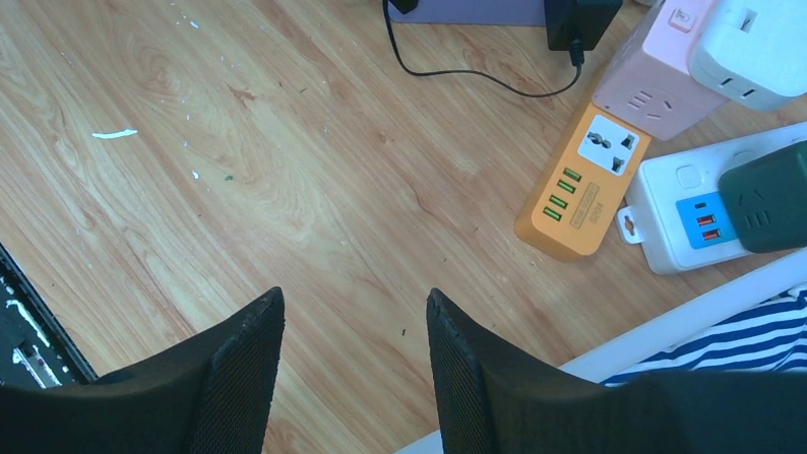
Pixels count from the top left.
If the robot turns its camera a little to the left, does the orange strip near 579,183 move toward the middle of the view?
a. no b. yes
Answer: a. no
Would it be wrong to say the gripper is to the right of the orange strip near 579,183 in the wrist camera image?
a. no b. yes
Answer: b. yes
